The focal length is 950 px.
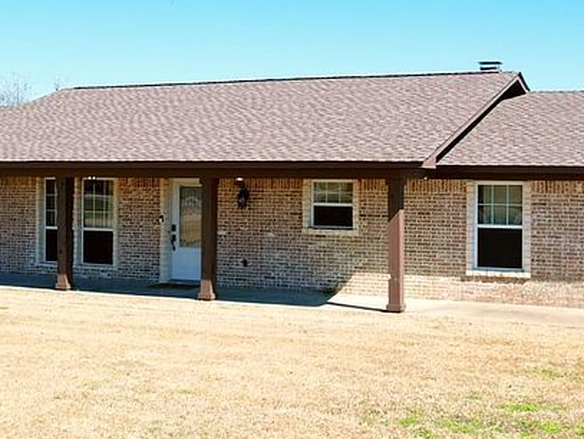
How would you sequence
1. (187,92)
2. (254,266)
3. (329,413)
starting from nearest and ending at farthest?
1. (329,413)
2. (254,266)
3. (187,92)

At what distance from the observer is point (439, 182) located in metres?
16.6

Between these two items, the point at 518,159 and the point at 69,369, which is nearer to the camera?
the point at 69,369

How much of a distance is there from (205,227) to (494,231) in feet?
16.5

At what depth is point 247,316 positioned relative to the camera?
14.6 meters

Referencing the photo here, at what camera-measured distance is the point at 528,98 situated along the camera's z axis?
65.7ft

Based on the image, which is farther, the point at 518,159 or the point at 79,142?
the point at 79,142

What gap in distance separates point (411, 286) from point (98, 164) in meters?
6.07

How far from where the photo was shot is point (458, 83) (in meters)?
20.2

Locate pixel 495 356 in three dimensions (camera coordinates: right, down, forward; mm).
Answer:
(2399, 1605, 11118)

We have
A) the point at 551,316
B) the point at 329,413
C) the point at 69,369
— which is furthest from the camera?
the point at 551,316

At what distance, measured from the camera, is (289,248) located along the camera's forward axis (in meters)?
17.8

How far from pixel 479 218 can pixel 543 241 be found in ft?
3.95

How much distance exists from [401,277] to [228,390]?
6.33 meters

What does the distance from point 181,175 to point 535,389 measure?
9248 millimetres

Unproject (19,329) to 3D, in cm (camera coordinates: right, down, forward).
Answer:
(-373, 150, 1327)

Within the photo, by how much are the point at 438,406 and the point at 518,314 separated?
6.49 m

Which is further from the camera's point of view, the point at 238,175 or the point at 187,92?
the point at 187,92

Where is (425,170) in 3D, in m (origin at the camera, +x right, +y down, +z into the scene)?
(2.19, -0.81, 15.38)

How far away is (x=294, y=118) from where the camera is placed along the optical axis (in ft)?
61.7

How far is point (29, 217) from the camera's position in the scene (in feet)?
67.8

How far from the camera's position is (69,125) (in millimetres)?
21244

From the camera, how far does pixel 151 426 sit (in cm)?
793
